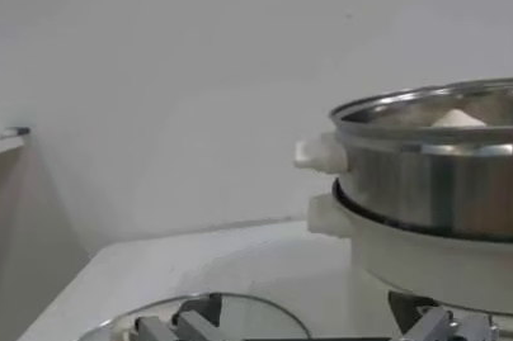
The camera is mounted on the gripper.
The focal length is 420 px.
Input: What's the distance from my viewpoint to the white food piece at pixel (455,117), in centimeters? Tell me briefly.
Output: Roughly 43.7 cm.
